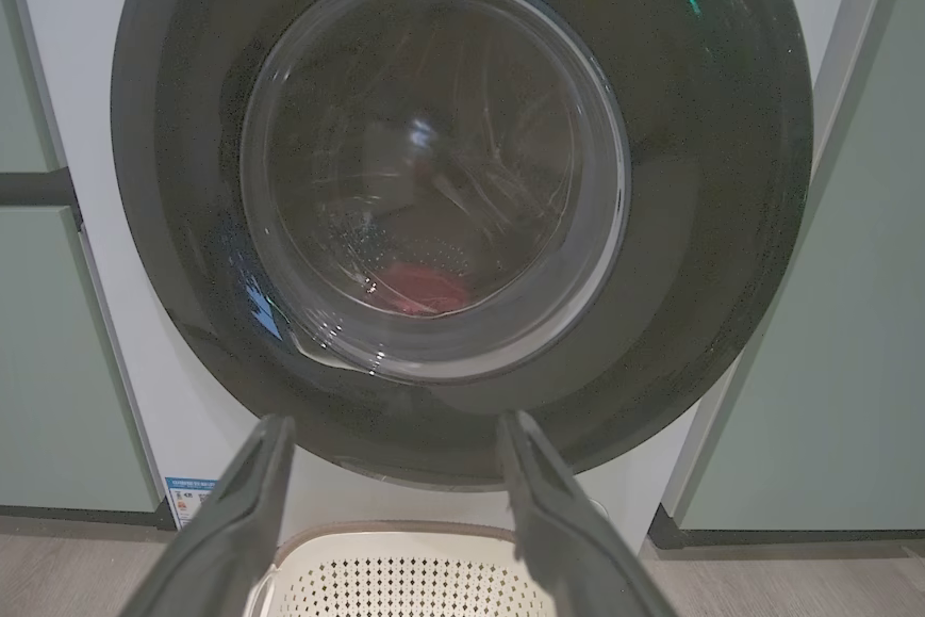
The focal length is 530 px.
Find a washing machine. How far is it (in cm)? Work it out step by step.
Position in the image: (443, 199)
Opposite edges: (93, 272), (782, 272)
Size in the image = 782 − 93 = 689 px
Physical size ≈ 55.8 cm
Distance = focal length × physical size / size in the image = 530 × 55.8 / 689 = 42.9 cm
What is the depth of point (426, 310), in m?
0.513
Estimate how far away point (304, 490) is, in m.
0.624
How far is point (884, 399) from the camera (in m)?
0.545
